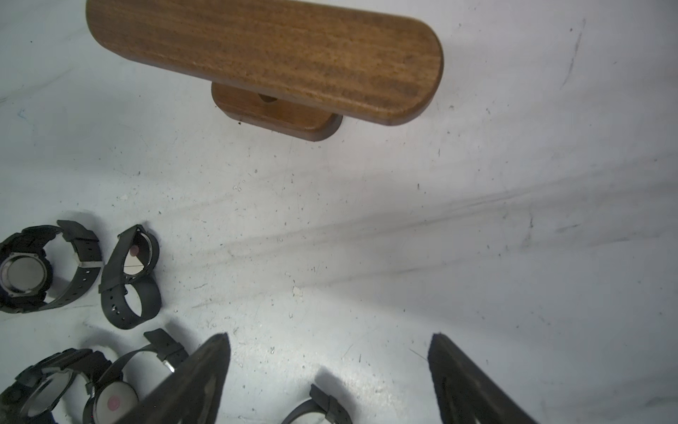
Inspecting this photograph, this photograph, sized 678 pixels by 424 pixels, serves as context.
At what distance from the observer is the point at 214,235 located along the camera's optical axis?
0.221m

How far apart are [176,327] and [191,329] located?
1.5 centimetres

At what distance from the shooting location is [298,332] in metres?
0.194

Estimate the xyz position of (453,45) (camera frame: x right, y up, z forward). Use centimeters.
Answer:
(10.9, 13.6, 20.9)

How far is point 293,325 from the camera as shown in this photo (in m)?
0.196

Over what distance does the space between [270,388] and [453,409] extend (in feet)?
0.513

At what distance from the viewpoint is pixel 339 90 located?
0.135m

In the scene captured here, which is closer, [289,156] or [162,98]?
[289,156]

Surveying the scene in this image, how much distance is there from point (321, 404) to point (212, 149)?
22.4 cm

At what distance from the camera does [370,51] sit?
0.130 m

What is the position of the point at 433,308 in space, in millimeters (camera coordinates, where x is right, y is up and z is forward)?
(79, -68, 179)

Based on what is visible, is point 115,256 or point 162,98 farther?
point 162,98

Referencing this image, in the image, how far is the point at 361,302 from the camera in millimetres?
189

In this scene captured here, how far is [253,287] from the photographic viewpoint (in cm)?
20.7

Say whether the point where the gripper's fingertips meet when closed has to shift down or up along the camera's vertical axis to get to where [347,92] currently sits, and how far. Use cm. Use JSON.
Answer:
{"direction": "up", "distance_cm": 11.3}

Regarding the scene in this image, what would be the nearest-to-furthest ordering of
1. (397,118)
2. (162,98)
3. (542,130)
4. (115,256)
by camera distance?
(397,118) < (542,130) < (115,256) < (162,98)

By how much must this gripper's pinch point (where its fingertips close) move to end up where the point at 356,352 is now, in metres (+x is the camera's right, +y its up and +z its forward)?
(0.021, -0.051, 0.089)

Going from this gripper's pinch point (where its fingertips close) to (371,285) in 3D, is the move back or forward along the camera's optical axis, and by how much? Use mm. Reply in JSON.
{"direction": "forward", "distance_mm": 95}

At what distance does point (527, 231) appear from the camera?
6.93 inches

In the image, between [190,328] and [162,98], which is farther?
[162,98]

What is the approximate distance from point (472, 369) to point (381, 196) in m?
0.138

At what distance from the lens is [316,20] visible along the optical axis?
137mm

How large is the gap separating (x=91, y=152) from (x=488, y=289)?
0.408m

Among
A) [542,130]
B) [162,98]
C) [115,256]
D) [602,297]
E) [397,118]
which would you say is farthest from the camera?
[162,98]

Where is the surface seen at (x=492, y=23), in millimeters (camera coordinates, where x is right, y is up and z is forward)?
(142, 151, 206)

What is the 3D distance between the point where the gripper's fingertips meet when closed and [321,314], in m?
0.102

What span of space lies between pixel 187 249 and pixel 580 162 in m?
0.331
